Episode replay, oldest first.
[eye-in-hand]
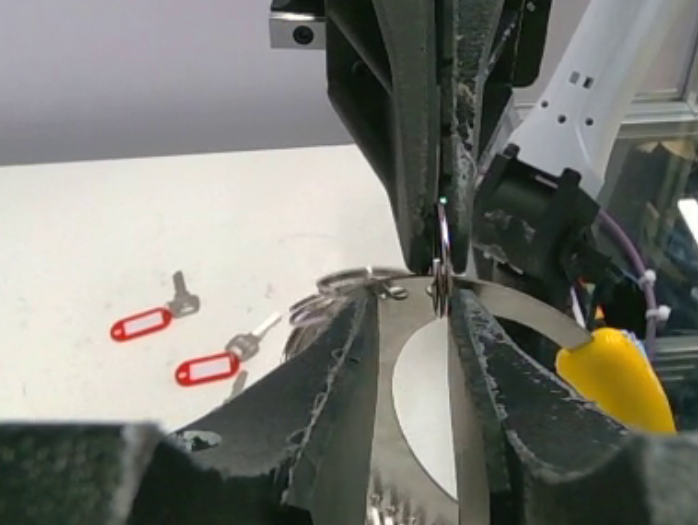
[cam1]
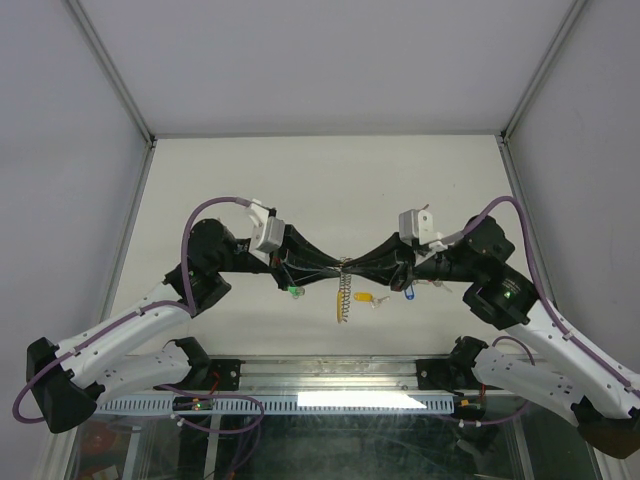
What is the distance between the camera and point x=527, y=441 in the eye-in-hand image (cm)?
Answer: 7.4 centimeters.
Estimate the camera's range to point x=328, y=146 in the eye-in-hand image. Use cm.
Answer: 82.2 centimeters.
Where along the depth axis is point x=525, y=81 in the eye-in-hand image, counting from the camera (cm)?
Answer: 20.3 centimeters.
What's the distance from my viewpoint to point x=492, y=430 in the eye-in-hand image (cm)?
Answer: 8.0 centimeters.
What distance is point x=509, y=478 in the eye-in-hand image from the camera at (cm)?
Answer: 6.6 centimeters.
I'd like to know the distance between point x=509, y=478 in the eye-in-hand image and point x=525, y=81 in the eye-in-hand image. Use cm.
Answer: 15.9 centimeters.
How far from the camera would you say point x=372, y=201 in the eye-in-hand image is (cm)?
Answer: 69.4 centimeters.
